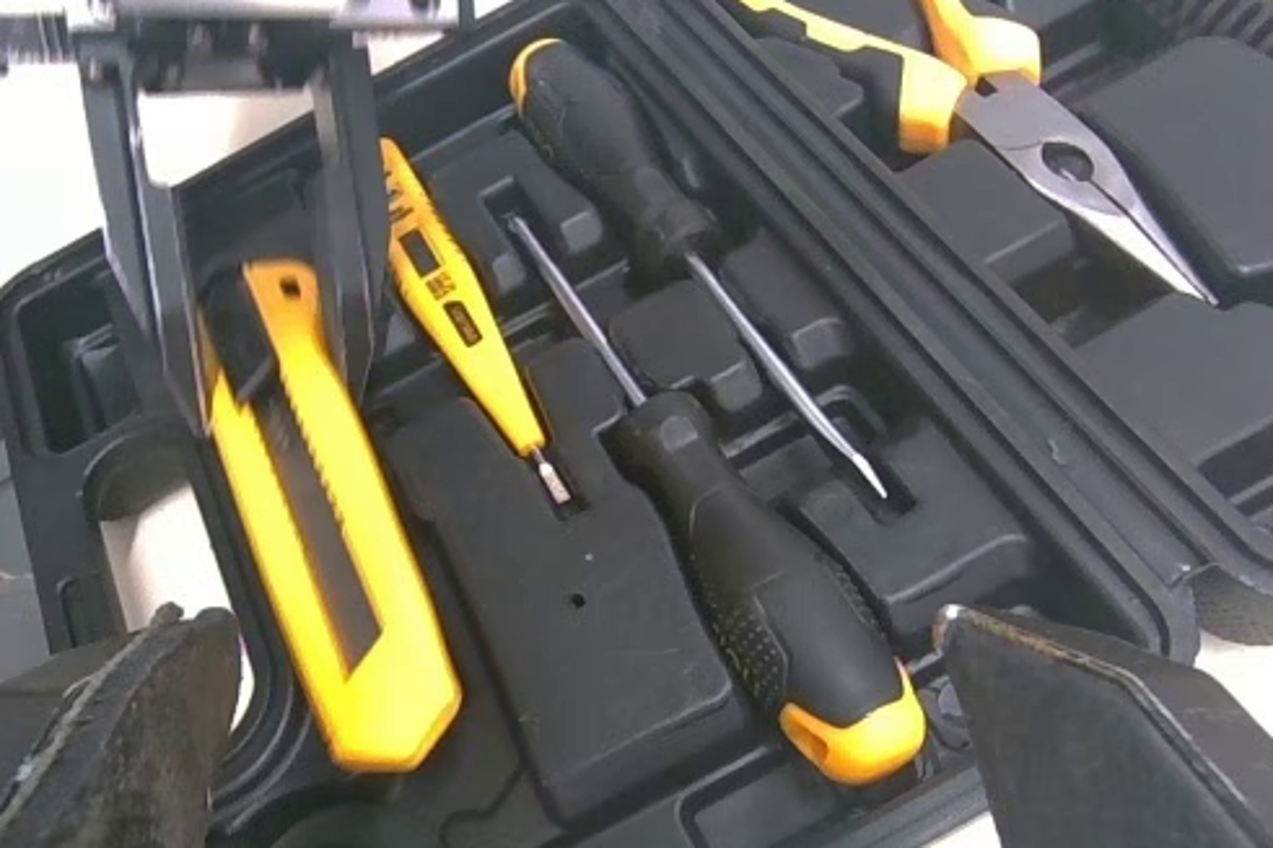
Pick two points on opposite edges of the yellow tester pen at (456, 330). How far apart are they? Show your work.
Real size ≈ 1.5 cm
Opposite edges: (434, 342), (492, 313)
Size in pixels = sqrt((492 - 434)^2 + (342 - 313)^2) = 65 px
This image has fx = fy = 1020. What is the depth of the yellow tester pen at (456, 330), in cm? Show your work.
Distance from the camera = focal length * real size / size in pixels = 1020 * 1.5 / 65 = 23.5 cm
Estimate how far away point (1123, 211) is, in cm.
19.9
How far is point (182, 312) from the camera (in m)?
0.219
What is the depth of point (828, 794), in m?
0.182
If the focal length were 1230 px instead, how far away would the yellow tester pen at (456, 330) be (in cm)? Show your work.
Distance from the camera = focal length * real size / size in pixels = 1230 * 1.5 / 65 = 28.4 cm
